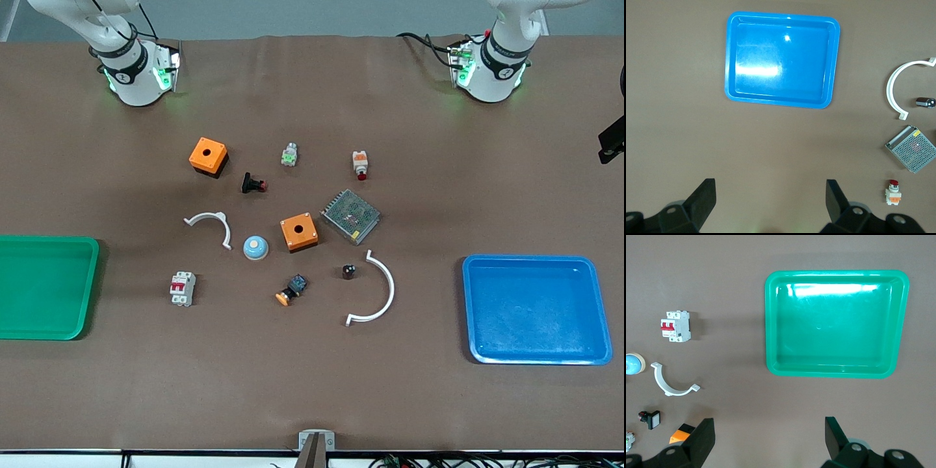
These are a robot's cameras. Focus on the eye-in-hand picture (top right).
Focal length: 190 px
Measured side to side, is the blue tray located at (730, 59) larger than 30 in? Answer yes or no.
no
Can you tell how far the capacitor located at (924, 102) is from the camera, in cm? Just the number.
54.3
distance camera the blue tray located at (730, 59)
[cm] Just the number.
57.7
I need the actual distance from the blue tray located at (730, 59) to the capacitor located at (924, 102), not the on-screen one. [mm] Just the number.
594
